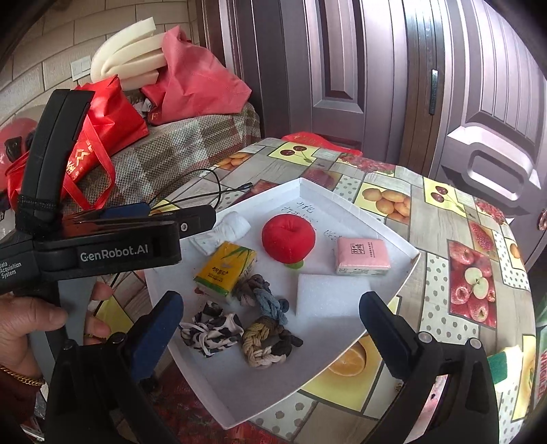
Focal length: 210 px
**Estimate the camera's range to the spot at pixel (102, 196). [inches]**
14.2in.

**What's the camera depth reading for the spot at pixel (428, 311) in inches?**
8.2in.

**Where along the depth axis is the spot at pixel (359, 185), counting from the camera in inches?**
16.8in.

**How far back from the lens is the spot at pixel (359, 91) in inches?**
23.5in.

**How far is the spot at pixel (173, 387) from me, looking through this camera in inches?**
6.6in.

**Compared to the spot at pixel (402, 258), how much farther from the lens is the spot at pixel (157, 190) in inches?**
10.3in.

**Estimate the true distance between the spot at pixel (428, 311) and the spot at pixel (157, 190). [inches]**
25.5in.

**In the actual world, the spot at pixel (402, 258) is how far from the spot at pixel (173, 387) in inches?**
13.2in.

